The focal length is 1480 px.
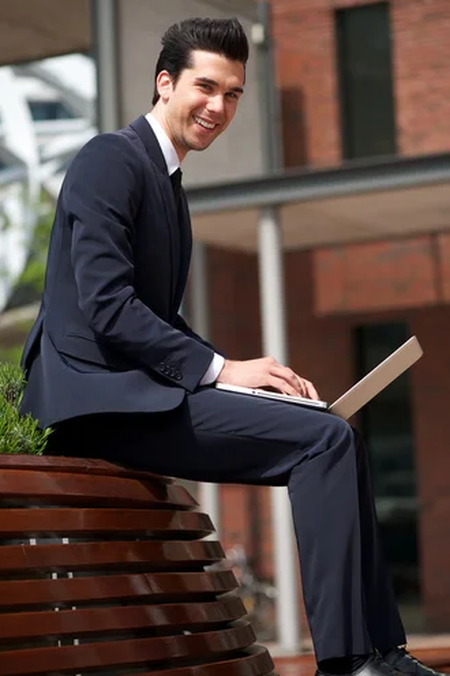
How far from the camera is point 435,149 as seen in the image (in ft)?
60.0

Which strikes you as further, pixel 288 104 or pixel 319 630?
pixel 288 104

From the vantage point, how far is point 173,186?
154 inches

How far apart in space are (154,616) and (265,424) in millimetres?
551

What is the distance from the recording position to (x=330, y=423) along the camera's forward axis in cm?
358

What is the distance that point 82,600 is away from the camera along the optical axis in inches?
126

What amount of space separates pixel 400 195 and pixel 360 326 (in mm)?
5471

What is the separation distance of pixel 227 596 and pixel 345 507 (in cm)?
45

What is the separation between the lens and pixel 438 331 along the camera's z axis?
1864 centimetres

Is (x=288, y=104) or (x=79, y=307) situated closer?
(x=79, y=307)

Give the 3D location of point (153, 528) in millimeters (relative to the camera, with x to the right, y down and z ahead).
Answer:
(-168, 446, 3472)

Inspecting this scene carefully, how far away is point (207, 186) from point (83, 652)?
10.9 metres

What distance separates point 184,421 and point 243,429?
0.15 m

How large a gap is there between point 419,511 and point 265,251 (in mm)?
5923

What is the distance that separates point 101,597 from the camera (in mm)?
3227

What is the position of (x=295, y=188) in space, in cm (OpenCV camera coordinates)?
(65, -138, 1364)

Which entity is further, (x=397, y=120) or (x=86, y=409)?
(x=397, y=120)

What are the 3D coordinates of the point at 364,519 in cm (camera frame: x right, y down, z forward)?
(35, 45, 366)

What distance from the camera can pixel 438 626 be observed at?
17188 mm

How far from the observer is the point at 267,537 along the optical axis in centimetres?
1901

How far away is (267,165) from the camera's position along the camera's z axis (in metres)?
16.0
